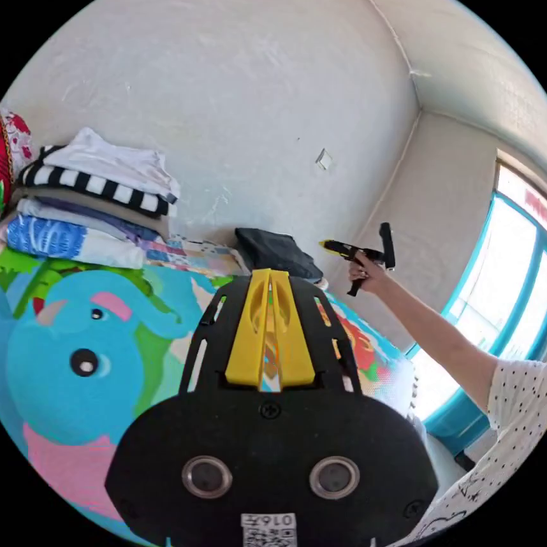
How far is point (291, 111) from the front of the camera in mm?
739

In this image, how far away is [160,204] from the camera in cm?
41.6

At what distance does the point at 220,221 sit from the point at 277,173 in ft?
1.406

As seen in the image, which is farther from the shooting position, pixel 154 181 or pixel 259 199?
pixel 259 199

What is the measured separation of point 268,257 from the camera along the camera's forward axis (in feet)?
2.724

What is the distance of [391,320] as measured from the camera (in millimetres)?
1634

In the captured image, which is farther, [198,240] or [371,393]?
[198,240]

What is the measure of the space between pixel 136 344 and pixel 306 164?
3.954 feet

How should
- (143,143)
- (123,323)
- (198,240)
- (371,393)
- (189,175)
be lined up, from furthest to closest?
1. (198,240)
2. (189,175)
3. (143,143)
4. (371,393)
5. (123,323)

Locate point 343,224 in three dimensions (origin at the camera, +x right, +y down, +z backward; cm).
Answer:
(68.2, -46.9, -162.1)

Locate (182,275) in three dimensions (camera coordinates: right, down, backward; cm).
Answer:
(-29.4, 0.9, -54.0)

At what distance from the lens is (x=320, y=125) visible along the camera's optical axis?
88.3 centimetres

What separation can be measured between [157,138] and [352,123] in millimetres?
1300

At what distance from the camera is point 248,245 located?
0.870 metres

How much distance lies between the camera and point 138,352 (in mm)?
243

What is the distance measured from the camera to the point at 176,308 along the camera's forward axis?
0.398m

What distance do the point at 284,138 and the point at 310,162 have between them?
26.9cm

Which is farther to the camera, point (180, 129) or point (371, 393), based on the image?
point (180, 129)

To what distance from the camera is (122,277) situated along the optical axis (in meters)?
0.369

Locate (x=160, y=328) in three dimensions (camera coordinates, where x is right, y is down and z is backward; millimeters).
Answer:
(-233, 115, -319)

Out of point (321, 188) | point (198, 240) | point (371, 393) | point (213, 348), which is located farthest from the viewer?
point (321, 188)

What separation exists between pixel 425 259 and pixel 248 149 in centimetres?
190.3

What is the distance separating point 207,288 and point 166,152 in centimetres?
60.5
